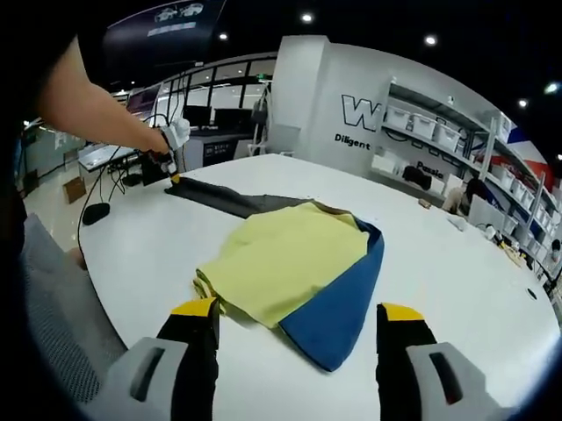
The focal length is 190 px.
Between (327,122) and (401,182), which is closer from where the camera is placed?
(401,182)

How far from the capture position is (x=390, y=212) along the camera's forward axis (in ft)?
2.040

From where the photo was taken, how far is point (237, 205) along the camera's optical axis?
45.3cm

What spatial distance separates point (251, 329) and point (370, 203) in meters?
0.605

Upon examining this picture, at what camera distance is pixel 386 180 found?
2.163m

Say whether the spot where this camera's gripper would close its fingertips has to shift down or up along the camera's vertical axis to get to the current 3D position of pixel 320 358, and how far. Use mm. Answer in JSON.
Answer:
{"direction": "down", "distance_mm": 99}

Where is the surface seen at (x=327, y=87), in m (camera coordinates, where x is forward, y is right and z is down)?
(2.172, 0.527, -1.949)

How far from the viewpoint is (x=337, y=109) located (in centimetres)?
227.1

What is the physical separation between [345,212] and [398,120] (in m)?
1.887

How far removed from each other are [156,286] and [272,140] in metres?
2.469

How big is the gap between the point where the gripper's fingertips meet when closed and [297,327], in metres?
0.090

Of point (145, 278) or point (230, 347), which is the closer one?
point (230, 347)

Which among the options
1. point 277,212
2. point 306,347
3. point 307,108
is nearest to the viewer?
point 306,347

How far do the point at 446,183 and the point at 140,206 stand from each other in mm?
2641

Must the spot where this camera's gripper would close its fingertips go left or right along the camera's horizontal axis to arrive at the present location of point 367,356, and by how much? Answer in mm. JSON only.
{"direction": "right", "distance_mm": 83}

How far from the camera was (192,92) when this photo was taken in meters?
3.414

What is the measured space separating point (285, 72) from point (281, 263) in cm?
281.5

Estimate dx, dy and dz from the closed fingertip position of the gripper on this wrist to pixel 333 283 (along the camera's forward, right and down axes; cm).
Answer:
(12.3, 4.8, 3.6)

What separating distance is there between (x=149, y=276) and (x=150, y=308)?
6.1 cm

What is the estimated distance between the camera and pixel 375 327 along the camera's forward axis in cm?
21.2

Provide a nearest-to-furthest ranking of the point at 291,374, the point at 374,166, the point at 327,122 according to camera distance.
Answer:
the point at 291,374
the point at 374,166
the point at 327,122

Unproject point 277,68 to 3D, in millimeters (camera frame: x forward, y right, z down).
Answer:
(2058, -220, -2239)

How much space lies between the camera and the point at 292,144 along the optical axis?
89.44 inches

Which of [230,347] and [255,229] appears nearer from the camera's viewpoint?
[230,347]

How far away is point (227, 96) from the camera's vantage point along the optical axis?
125.78 inches

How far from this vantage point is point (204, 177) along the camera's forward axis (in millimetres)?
611

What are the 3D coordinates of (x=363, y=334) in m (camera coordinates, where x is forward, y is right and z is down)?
(0.202, 0.096, 0.154)
